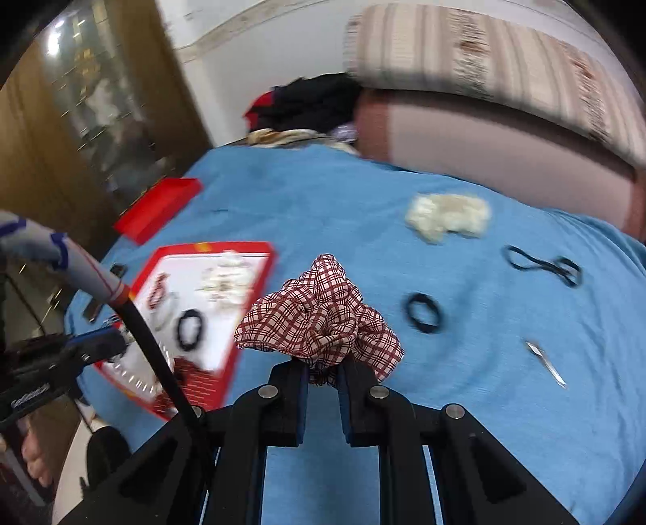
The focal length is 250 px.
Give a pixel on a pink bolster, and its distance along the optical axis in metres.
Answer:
(484,149), 0.363 metres

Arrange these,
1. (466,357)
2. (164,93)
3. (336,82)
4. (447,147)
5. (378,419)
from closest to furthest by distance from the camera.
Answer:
1. (378,419)
2. (466,357)
3. (447,147)
4. (336,82)
5. (164,93)

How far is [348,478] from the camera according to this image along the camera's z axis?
167 millimetres

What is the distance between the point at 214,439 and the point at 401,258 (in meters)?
0.300

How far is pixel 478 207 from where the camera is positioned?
295 millimetres

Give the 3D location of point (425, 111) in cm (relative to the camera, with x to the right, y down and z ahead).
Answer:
(21.9, -34.3, 38.9)

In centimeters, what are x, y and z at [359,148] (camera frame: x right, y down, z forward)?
(10.0, -32.2, 54.8)

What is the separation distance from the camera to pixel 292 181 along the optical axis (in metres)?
0.488

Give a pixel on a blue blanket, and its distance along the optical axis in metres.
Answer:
(330,209), 0.406 metres

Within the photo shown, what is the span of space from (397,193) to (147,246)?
54.0 cm

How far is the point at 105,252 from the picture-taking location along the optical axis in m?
0.753

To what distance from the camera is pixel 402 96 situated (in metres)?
0.402

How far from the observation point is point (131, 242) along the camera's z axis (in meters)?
0.515

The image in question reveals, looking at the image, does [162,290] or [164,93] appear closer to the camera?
[162,290]

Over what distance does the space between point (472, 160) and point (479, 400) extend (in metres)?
0.447

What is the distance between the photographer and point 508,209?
13.44 inches

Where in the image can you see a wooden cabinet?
(60, 133)

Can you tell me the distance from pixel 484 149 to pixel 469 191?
10.4 centimetres

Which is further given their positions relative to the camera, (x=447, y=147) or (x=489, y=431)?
(x=447, y=147)

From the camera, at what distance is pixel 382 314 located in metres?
0.270

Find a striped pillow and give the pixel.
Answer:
[484,53]
